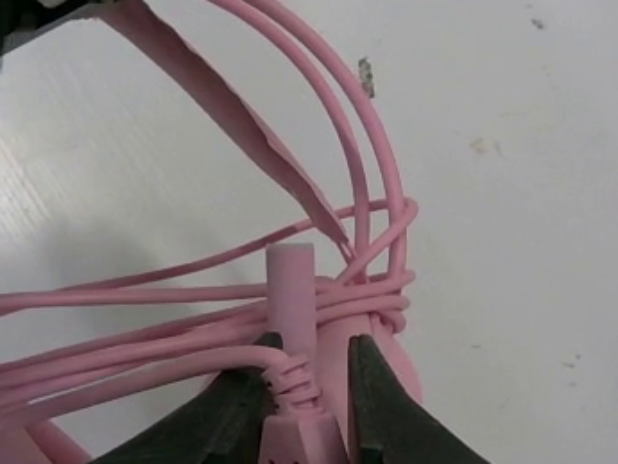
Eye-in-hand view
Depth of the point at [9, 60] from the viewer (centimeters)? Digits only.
43.2
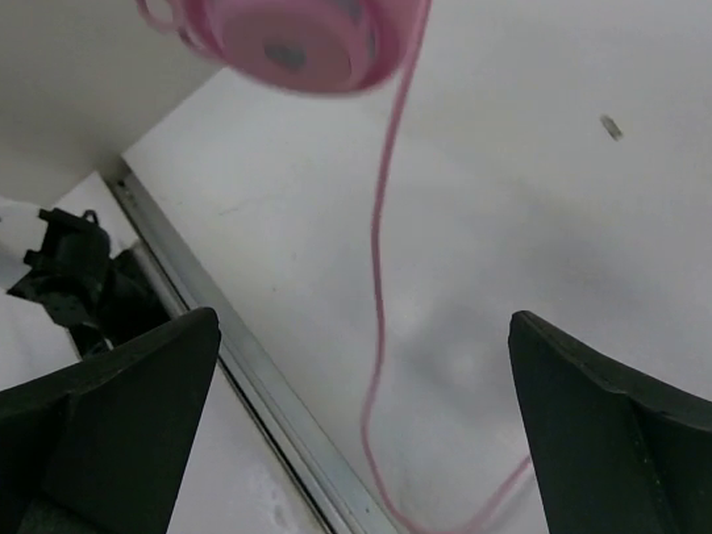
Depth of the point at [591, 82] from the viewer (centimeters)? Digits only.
50.7
